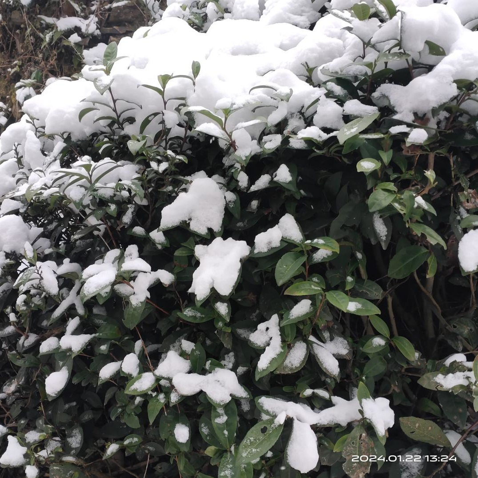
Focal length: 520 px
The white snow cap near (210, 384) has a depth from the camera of 83.5 cm.
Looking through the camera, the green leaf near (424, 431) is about 82.2 cm away.
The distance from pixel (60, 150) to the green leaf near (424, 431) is 82.9 cm.
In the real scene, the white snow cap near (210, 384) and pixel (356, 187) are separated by 39.5 cm, point to point.
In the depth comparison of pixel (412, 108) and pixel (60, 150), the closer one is pixel (412, 108).
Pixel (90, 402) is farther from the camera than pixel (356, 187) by 12.7 cm.
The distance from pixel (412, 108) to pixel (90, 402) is 76.3 cm.
